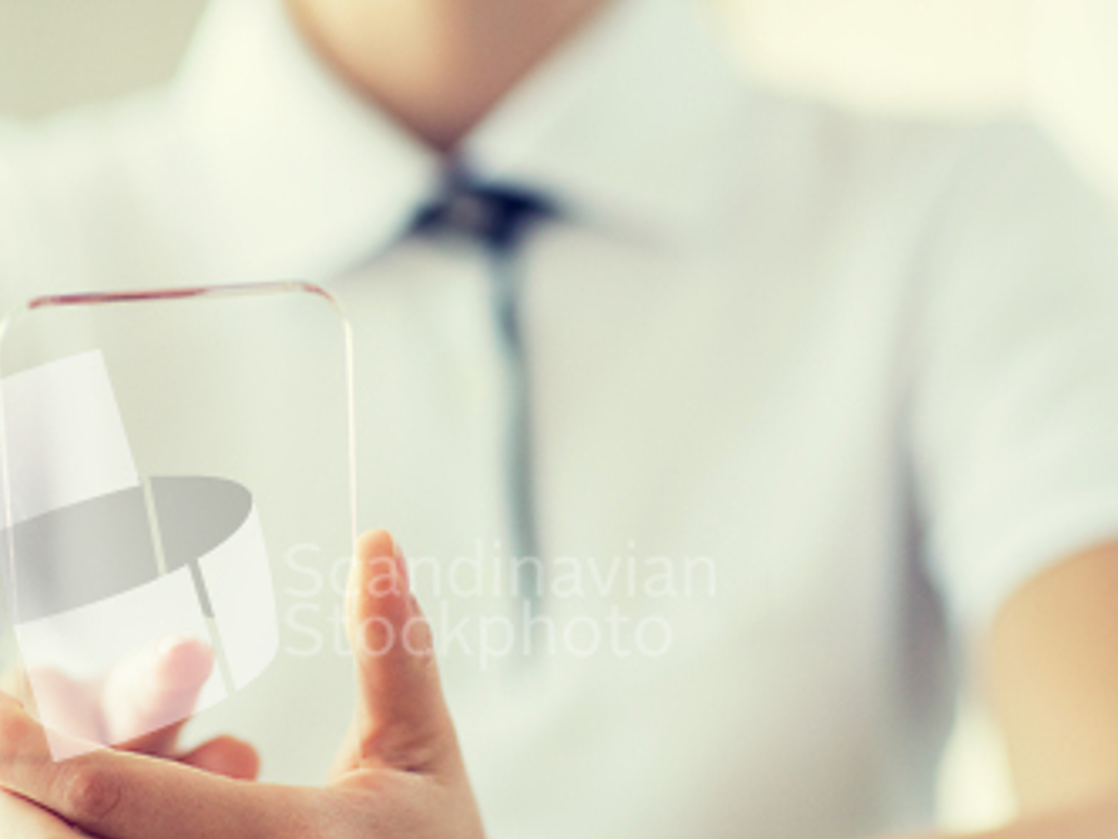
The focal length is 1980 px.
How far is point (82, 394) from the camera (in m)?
0.42
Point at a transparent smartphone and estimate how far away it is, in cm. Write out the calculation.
Position in the image: (179, 515)
Endpoints: (159, 293), (199, 736)
Size in pixels = √((199 − 159)² + (736 − 293)²) = 445 px
Physical size ≈ 9.5 cm
Depth = focal length × physical size ÷ size in pixels = 1980 × 9.5 ÷ 445 = 42.3 cm
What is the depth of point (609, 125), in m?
0.65
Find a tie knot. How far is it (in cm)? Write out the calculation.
Position in the image: (481, 213)
Endpoints: (421, 213), (552, 213)
Size in pixels = 552 − 421 = 131 px
Physical size ≈ 4.1 cm
Depth = focal length × physical size ÷ size in pixels = 1980 × 4.1 ÷ 131 = 62.0 cm
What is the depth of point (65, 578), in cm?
41.5
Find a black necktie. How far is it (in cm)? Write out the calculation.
Position in the image: (505, 283)
Endpoints: (478, 182), (538, 599)
Size in pixels = √((538 − 478)² + (599 − 182)²) = 421 px
Physical size ≈ 13.2 cm
Depth = focal length × physical size ÷ size in pixels = 1980 × 13.2 ÷ 421 = 62.1 cm
